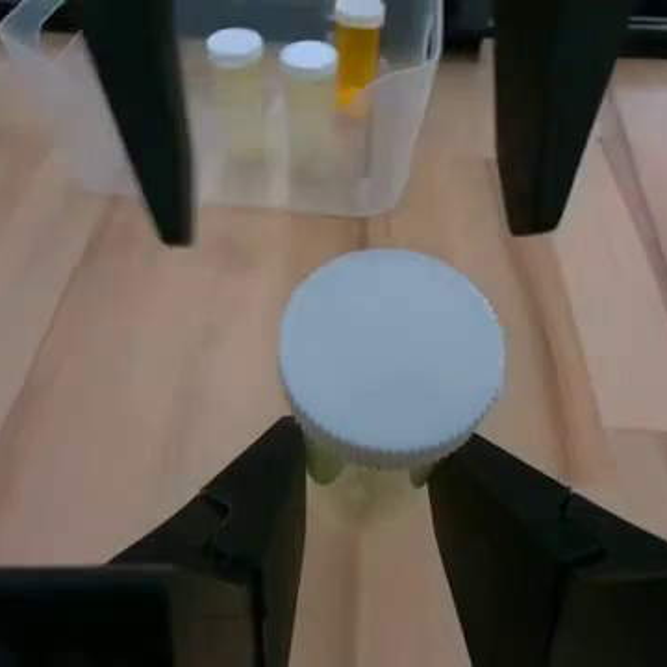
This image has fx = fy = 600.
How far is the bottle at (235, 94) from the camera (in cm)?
31.3
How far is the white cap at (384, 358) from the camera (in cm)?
6.9
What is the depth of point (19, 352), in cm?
25.1
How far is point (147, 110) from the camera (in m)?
0.081
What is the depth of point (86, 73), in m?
0.322
